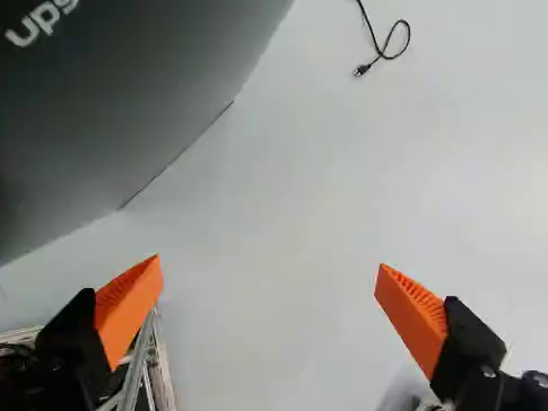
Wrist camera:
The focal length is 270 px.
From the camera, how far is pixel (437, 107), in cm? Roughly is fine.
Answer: about 107 centimetres
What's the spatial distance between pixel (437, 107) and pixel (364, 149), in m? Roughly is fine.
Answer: about 0.37 metres
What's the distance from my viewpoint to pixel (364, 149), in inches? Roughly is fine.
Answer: about 40 inches
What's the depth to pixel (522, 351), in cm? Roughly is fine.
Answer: about 140 centimetres
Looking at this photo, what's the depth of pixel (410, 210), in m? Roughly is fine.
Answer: about 1.09 metres
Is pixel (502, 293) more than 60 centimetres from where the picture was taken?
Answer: yes
